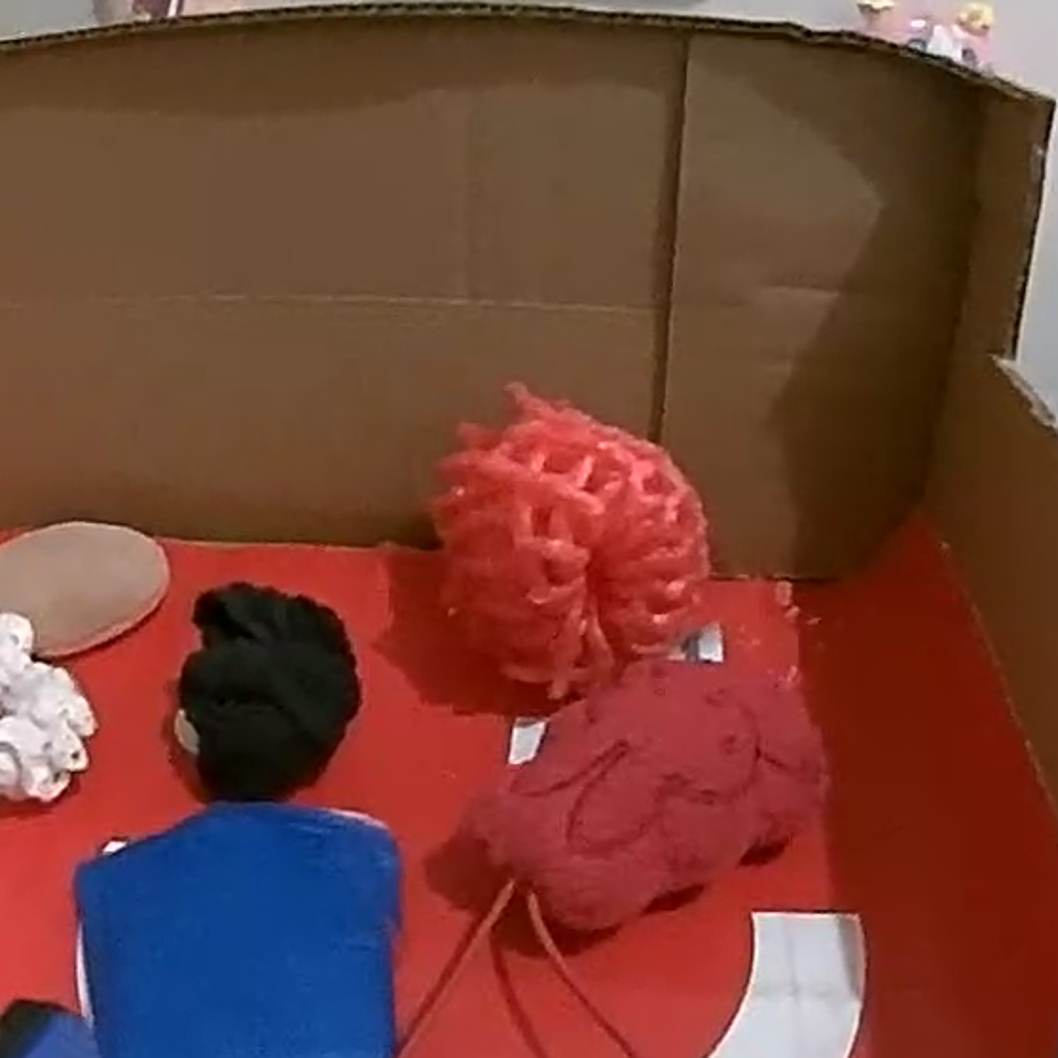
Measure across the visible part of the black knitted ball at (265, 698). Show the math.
Physical span ≈ 3.6 cm
Edges: (174, 690), (361, 707)
Span in the image = √((361 - 174)² + (707 - 690)²) = 188 px
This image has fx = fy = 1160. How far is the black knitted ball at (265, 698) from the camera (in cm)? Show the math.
Distance = focal length × physical span / span in the image = 1160 × 3.6 / 188 = 22.2 cm
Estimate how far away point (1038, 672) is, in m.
0.20
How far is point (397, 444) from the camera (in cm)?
28.5
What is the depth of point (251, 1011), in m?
0.16
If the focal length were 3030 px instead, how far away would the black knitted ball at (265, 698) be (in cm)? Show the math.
Distance = focal length × physical span / span in the image = 3030 × 3.6 / 188 = 58.0 cm
